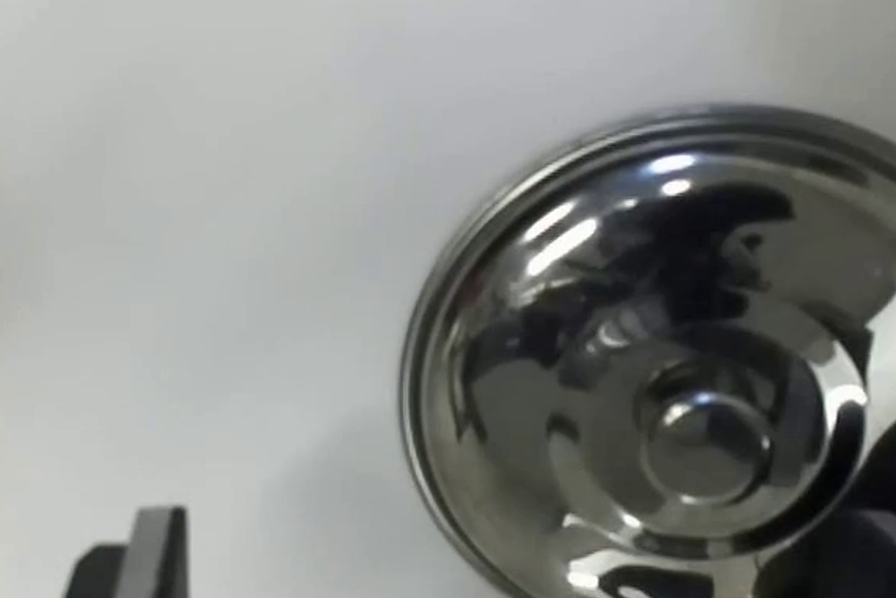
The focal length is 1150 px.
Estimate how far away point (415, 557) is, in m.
0.220
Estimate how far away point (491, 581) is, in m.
0.214
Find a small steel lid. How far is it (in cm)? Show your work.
Location: (724, 349)
Edge pixels: (587, 140), (800, 533)
Span in pixels = √((800 − 587)² + (533 − 140)²) = 447 px
True span ≈ 7.5 cm
Depth = focal length × true span / span in pixels = 1150 × 7.5 / 447 = 19.3 cm
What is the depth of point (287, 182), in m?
0.196
